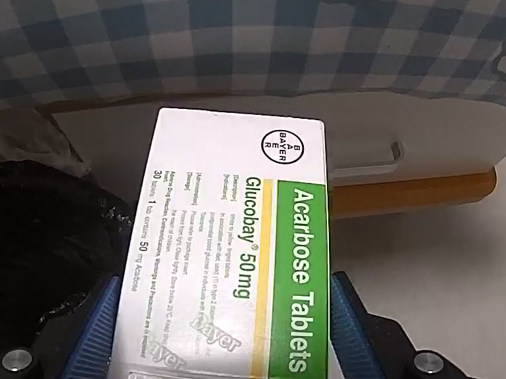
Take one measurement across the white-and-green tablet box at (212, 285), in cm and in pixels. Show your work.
Actual size ≈ 5.9 cm
Opposite edges: (122, 278), (329, 295)
Size in the image = √((329 − 122)² + (295 − 278)²) = 208 px
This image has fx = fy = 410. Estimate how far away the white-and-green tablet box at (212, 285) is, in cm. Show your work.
Distance from the camera = focal length × actual size / size in the image = 410 × 5.9 / 208 = 11.6 cm
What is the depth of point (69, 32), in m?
0.130
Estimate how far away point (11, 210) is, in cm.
29.3
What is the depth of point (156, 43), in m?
0.142
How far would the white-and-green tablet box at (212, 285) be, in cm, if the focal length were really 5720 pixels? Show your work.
Distance from the camera = focal length × actual size / size in the image = 5720 × 5.9 / 208 = 162.2 cm
